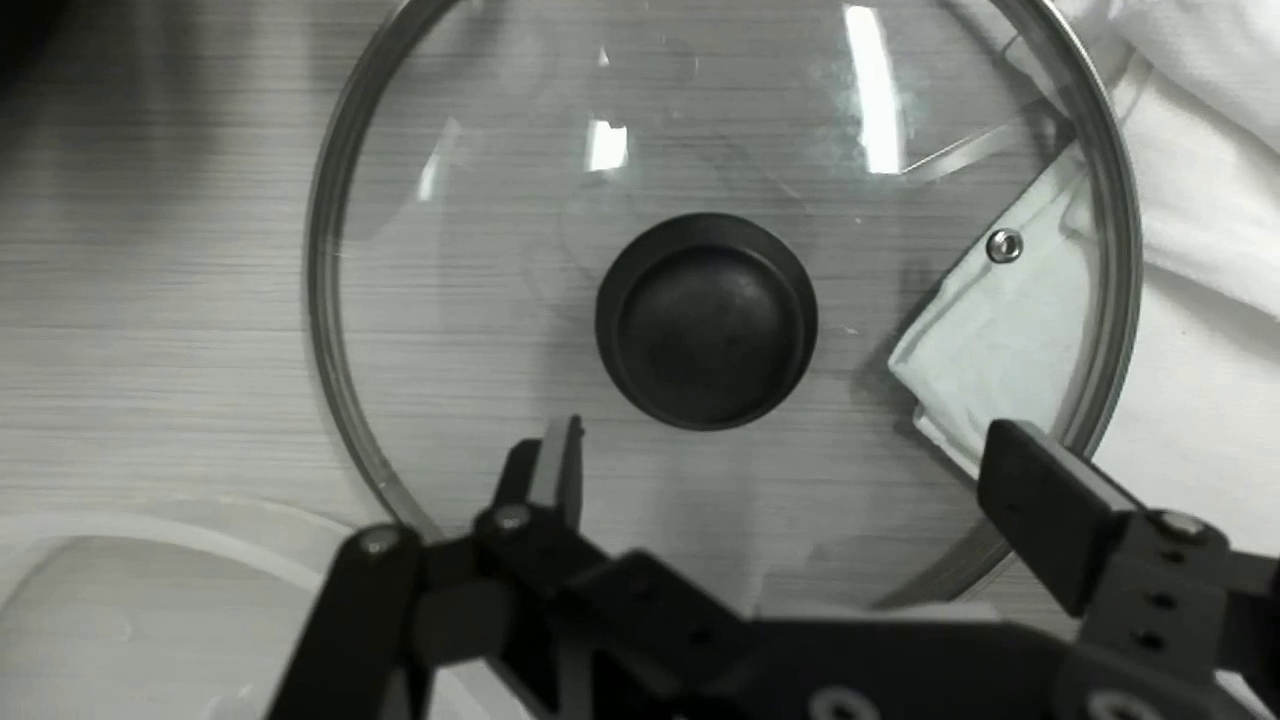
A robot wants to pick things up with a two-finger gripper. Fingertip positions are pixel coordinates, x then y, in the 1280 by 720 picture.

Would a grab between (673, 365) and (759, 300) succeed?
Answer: No

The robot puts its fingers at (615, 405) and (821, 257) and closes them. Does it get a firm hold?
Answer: Yes

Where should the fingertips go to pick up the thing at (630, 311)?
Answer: [[568, 351], [840, 273]]

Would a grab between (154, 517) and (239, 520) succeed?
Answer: No

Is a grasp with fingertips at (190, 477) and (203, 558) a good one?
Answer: Yes

